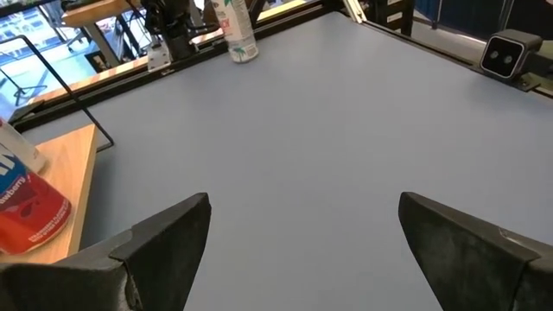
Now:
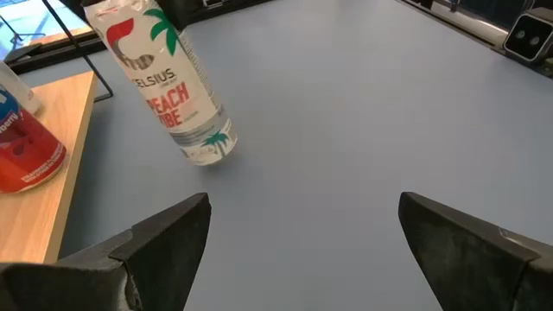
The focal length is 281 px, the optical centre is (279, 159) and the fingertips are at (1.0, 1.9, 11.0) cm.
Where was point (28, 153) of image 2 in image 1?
[35, 213]
